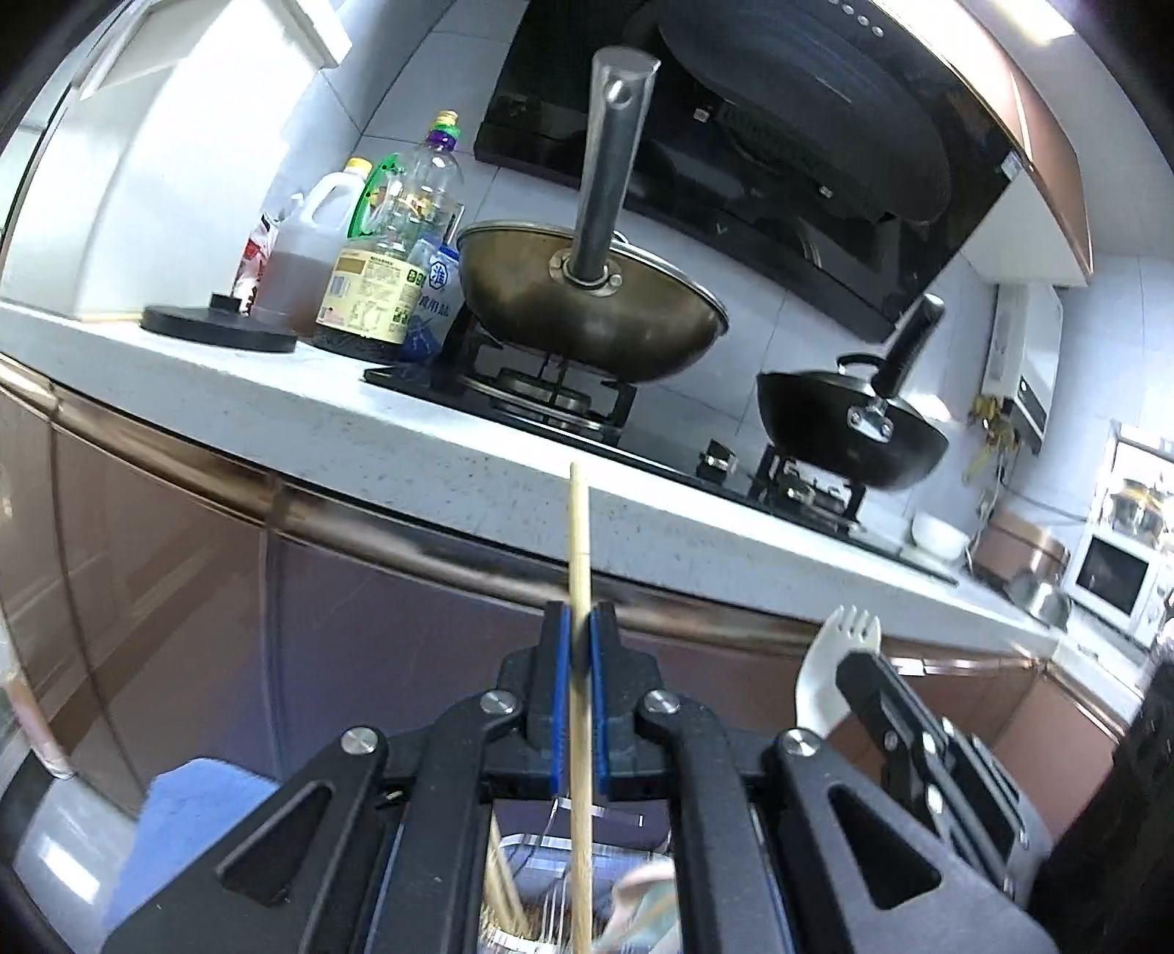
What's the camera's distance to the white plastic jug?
40.4 centimeters
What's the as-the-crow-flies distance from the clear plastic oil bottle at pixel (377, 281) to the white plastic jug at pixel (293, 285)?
14.6 centimeters
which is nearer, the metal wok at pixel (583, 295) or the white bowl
the metal wok
